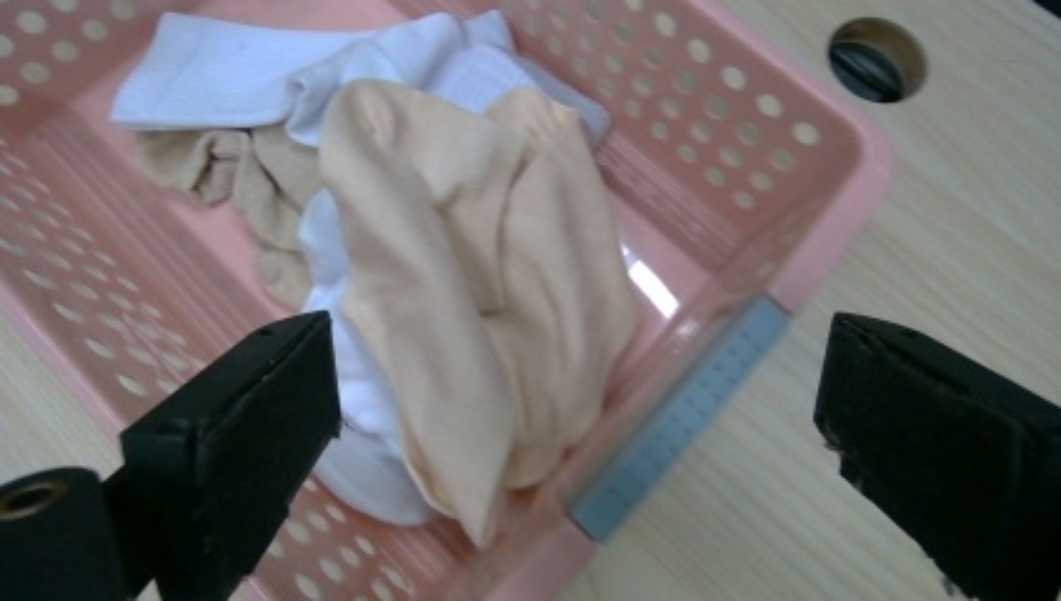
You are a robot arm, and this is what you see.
> What is the maximum extent of the peach cloth at (491,304)? Tell me briefly.
Estimated 141 millimeters.
> How wide does the peach cloth at (491,304) measure? Tell me briefly.
Probably around 99 millimeters.
> Work out how far the pink plastic basket is from the camera's viewpoint. Answer in a sentence.
It's roughly 204 millimeters from the lens.
